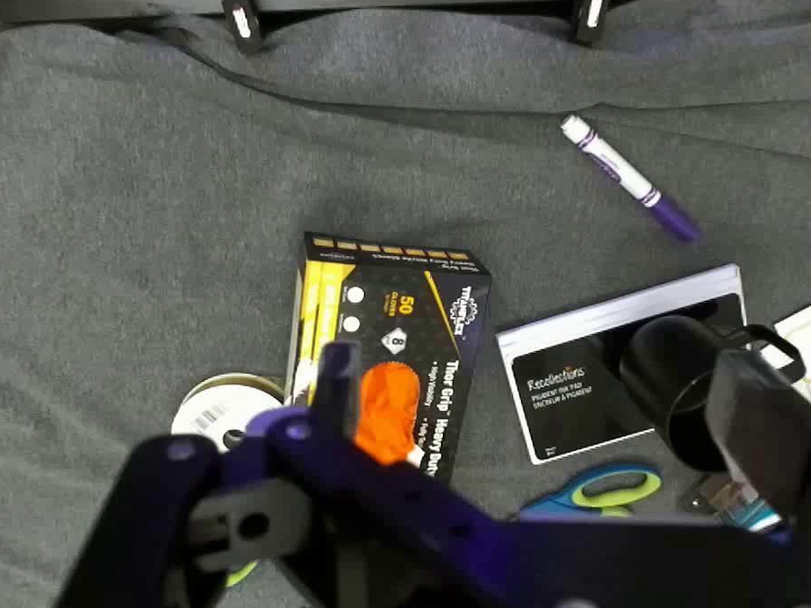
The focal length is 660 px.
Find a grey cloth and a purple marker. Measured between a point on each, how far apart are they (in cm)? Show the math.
Grey cloth: at (98, 173), depth ≈ 48.8 cm
Purple marker: at (629, 178), depth ≈ 49.4 cm
Difference across the image ≈ 39.4 cm
Depth difference = 49.4 - 48.8 = 0.6 cm
Straight-line distance = √(difference across the image² + depth difference²) = √(39.4² + 0.6²) = 39.4 cm
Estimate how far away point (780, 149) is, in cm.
49.6
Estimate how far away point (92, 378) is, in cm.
54.0
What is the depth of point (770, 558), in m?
0.084
